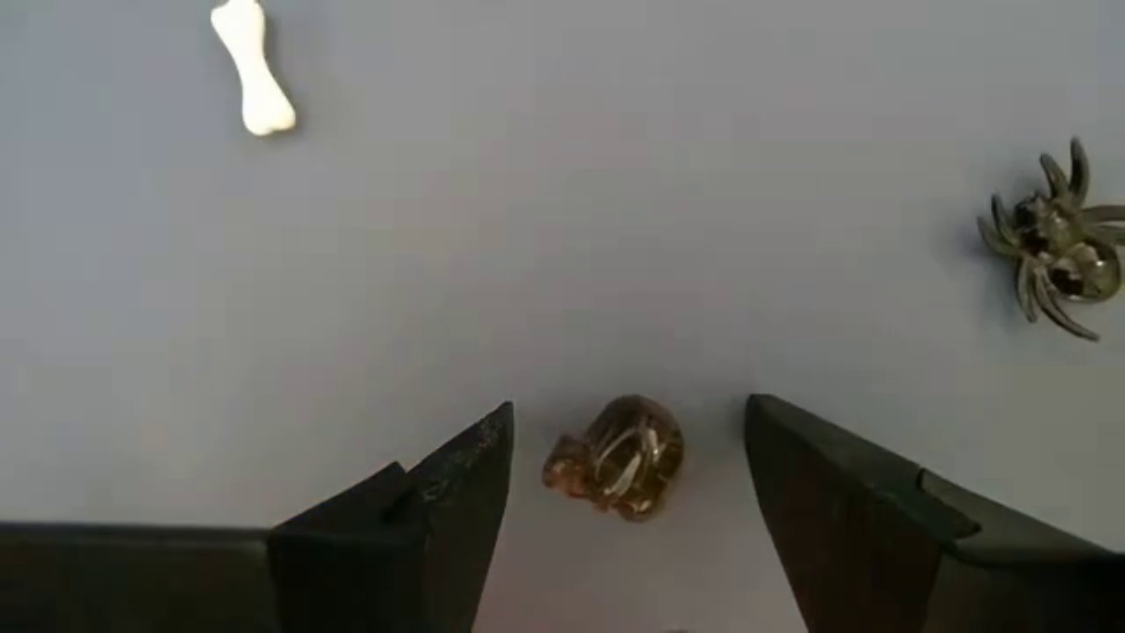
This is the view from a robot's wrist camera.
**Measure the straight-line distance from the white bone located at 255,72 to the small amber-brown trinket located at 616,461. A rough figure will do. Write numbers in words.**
four inches

